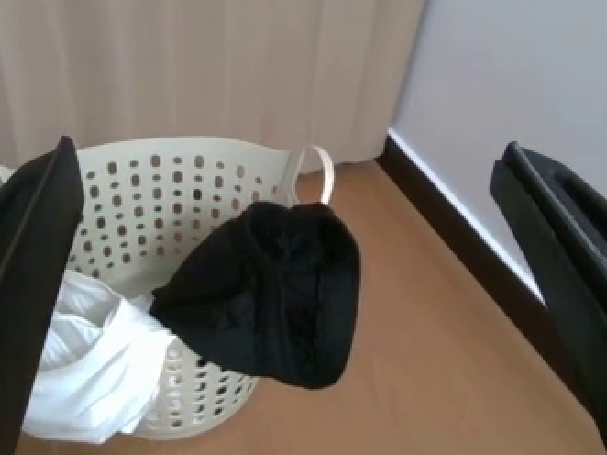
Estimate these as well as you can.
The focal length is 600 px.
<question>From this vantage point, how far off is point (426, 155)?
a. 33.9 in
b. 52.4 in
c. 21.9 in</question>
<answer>b</answer>
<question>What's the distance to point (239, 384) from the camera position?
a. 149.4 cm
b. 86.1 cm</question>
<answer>b</answer>
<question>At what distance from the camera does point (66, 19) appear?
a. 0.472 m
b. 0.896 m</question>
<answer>b</answer>
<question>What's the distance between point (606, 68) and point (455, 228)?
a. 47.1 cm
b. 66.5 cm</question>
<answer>a</answer>
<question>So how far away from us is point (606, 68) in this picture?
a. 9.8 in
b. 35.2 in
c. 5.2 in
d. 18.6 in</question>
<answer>b</answer>
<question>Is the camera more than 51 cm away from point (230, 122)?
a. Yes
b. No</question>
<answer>a</answer>
